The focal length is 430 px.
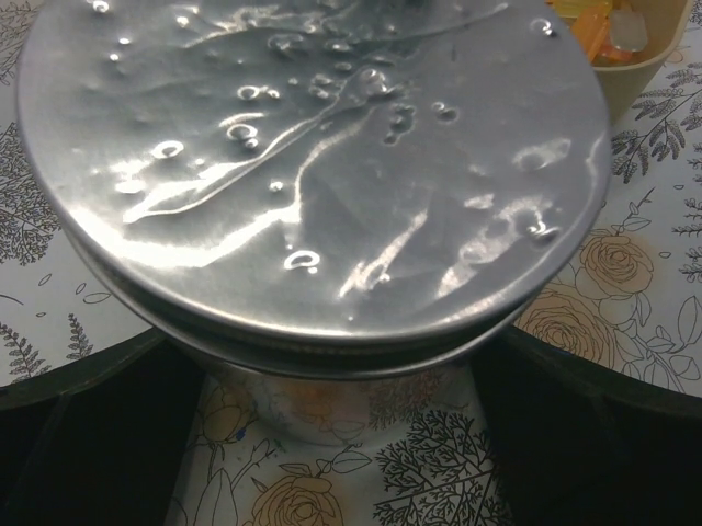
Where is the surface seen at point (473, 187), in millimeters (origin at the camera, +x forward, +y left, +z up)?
(53, -16, 10)

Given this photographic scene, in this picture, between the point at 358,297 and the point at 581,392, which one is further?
the point at 581,392

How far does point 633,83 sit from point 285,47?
154 mm

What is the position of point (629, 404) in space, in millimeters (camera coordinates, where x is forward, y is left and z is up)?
(69, -47, -22)

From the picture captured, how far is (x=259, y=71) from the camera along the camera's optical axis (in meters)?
0.060

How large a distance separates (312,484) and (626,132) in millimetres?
193

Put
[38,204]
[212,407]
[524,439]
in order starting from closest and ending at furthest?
[524,439], [212,407], [38,204]

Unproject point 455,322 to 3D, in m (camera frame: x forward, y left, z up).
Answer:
(0.047, -0.013, -0.006)

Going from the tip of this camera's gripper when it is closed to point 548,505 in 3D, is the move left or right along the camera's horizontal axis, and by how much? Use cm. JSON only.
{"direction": "right", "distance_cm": 4.5}

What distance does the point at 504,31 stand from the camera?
0.207ft

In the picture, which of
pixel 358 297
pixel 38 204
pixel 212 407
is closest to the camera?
pixel 358 297

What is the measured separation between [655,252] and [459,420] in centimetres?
10.1

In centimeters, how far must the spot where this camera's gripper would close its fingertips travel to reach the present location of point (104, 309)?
8.5

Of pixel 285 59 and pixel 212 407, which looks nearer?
pixel 285 59

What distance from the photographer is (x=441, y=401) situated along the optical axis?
0.450 feet

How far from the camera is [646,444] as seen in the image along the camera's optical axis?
61 millimetres

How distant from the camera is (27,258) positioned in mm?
166

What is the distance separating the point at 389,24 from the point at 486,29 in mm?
14

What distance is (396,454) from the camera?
0.130 metres

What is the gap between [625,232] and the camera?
0.164 meters

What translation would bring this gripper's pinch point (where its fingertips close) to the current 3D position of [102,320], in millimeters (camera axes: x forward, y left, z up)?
(4, 85, -1)

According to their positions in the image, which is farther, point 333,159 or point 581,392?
point 581,392

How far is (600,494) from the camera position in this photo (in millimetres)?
73

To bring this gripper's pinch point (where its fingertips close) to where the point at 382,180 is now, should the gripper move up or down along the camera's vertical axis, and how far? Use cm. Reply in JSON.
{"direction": "up", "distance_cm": 2.9}

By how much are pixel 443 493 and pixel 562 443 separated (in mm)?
53

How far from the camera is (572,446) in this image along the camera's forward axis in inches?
3.20

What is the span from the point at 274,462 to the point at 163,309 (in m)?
0.097
